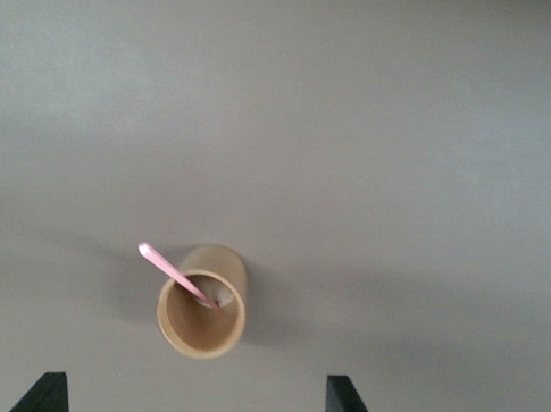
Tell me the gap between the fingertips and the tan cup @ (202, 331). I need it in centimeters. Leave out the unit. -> 29
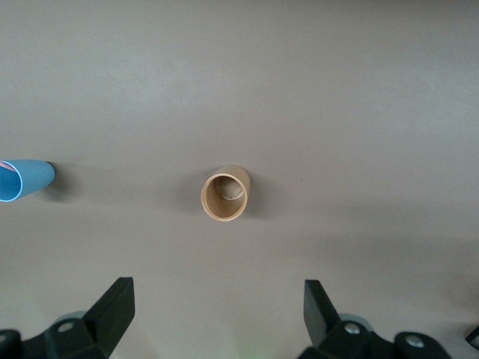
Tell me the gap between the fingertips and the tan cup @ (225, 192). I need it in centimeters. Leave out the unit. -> 44
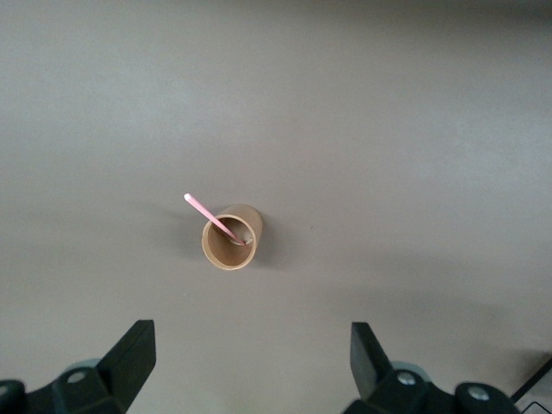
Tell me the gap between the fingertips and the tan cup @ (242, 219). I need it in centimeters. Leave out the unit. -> 35
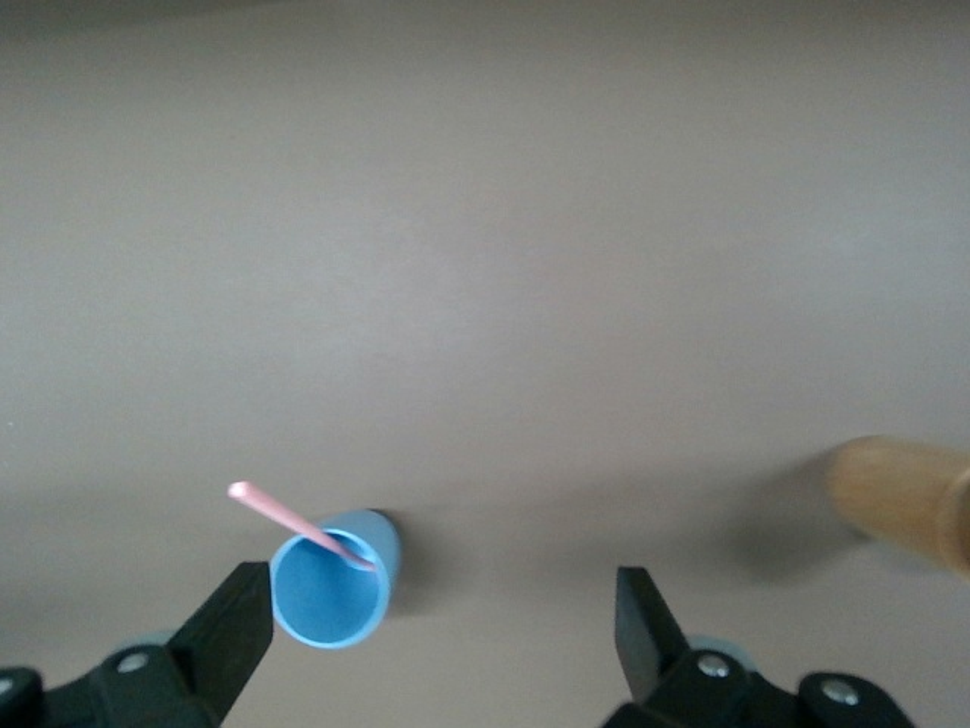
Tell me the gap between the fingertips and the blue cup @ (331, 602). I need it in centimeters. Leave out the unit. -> 29
